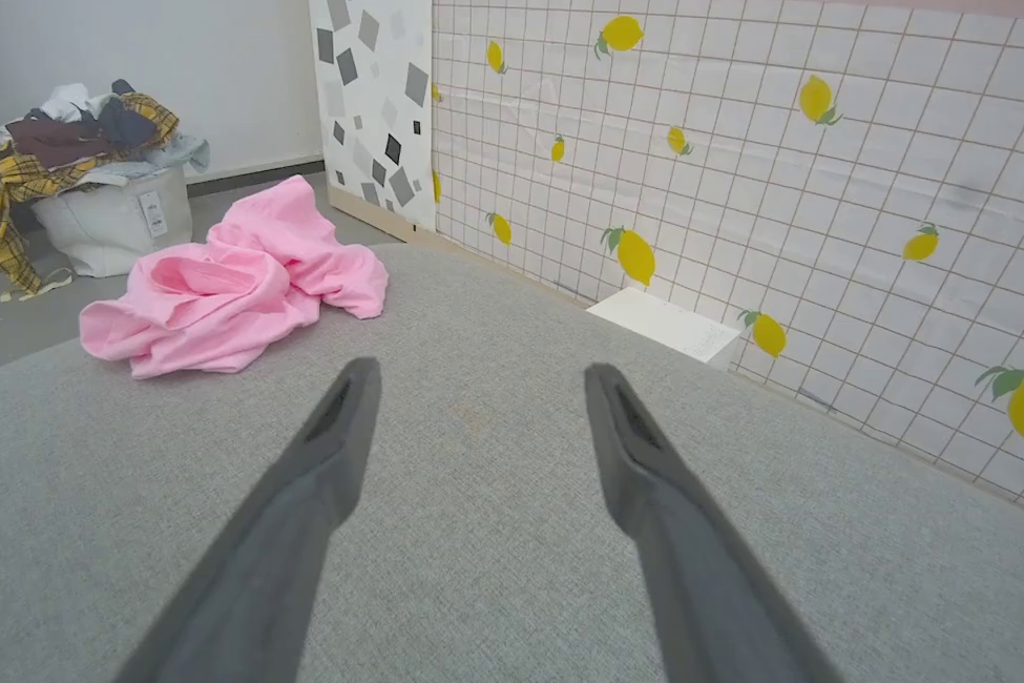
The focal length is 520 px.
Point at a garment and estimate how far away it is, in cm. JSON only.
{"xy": [223, 295], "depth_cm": 37.8}
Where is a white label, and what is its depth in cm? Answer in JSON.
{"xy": [152, 209], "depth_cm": 126.4}
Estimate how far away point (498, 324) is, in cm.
43.8
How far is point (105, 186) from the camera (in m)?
1.18
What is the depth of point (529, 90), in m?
0.99
